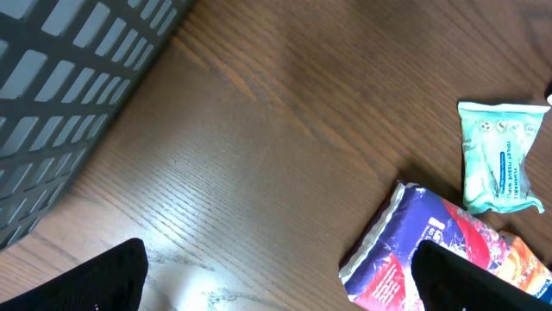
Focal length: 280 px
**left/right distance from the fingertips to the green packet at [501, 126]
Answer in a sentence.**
Centering the tool tip on the green packet calls for a sideways translation of 23.5 cm right.

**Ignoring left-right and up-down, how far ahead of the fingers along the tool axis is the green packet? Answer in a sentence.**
The gripper's remaining advance to be level with the green packet is 20.6 cm.

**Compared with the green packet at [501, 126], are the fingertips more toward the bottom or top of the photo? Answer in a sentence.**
The fingertips are nearer the bottom of the photo than the green packet at [501, 126].

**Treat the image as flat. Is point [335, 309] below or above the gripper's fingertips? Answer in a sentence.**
In the image, point [335, 309] is below the gripper's fingertips.

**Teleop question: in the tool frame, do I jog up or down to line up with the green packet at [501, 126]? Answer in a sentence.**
For pointing at the green packet at [501, 126], the required vertical shift in the tool frame is down.

